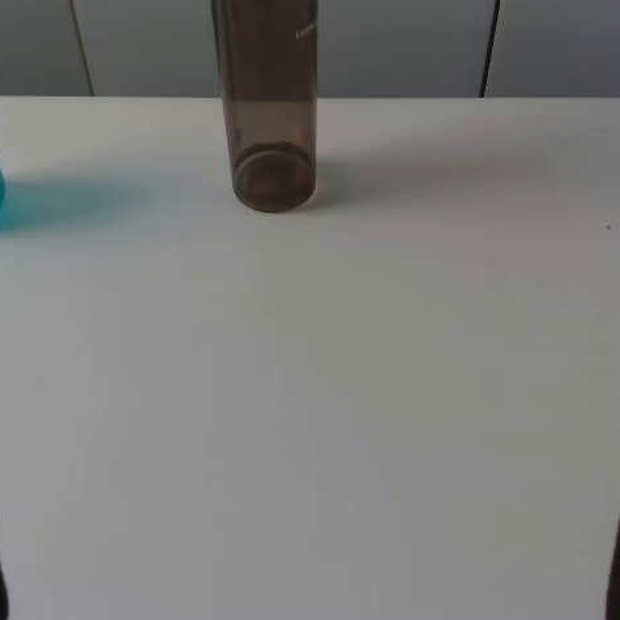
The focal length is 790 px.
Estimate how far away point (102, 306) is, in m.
0.44
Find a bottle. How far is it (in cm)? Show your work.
Location: (268, 112)
Opposite edges: (223, 106), (316, 106)
Apparent size = 316 − 223 = 93 px
True size ≈ 5.4 cm
Distance from the camera = focal length × true size ÷ apparent size = 790 × 5.4 ÷ 93 = 45.9 cm
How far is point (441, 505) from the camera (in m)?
0.34
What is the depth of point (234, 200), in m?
0.50
